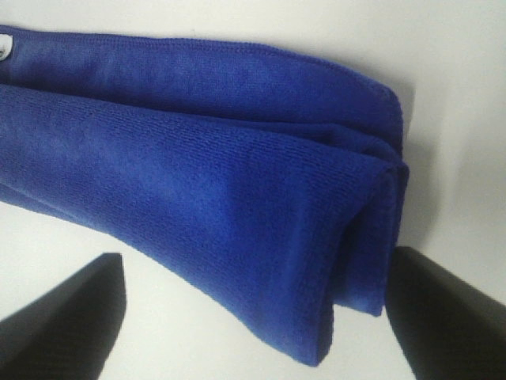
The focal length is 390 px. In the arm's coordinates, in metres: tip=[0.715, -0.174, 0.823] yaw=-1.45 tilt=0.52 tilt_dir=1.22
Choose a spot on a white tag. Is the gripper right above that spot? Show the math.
White tag: at (5, 39)
Where the gripper would land: (324, 221)
Gap right in the image ≈ -0.198 m
Gap up in the image ≈ 0.096 m
Image right, in the arm's axes = (cos(yaw), sin(yaw)) = (cos(-1.45), sin(-1.45)) = (0.121, -0.993)
Image up, in the arm's axes = (-sin(yaw), cos(yaw)) = (0.993, 0.121)
Move = gap right × image right + gap up × image up = -0.198 × (0.121, -0.993) + 0.096 × (0.993, 0.121) = (0.071, 0.208) m
New position = tip + move = (0.715, -0.174) + (0.071, 0.208) = (0.786, 0.034) m
Length of the move = √(0.071² + 0.208²) = 0.220 m
Lined up (within 0.02 m)? 0.220 ≥ 0.02, so no
